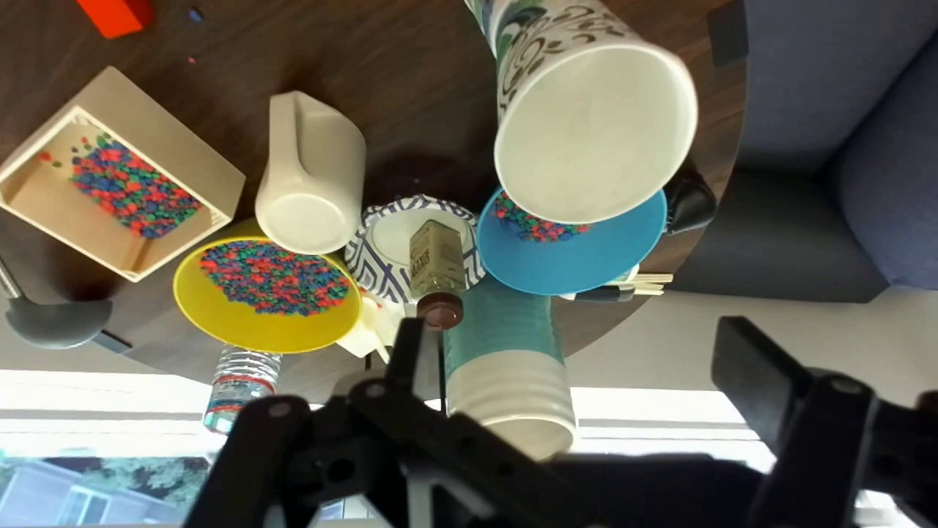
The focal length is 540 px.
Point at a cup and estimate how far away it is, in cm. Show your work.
Pixel: (503, 358)
Edges: (446, 379), (563, 359)
Span in pixels = √((563 − 446)² + (379 − 359)²) = 119 px
Physical span ≈ 11.7 cm
Depth = focal length × physical span / span in pixels = 540 × 11.7 / 119 = 53.1 cm
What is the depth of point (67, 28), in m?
0.393
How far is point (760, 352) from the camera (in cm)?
13.5
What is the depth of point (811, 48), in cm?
111.7
